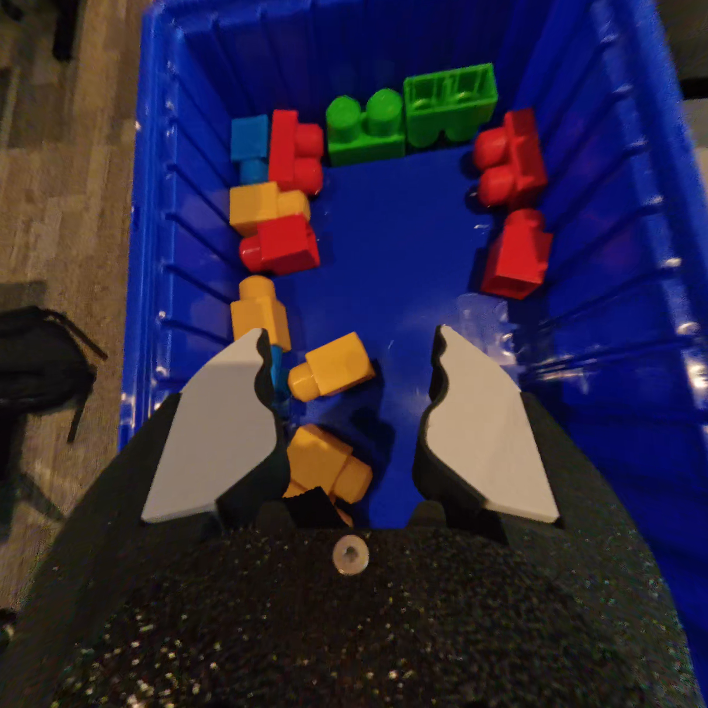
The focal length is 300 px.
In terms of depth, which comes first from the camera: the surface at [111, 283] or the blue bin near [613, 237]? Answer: the blue bin near [613, 237]
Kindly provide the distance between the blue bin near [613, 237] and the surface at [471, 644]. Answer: 201 mm
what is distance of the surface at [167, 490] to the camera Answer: 62 mm
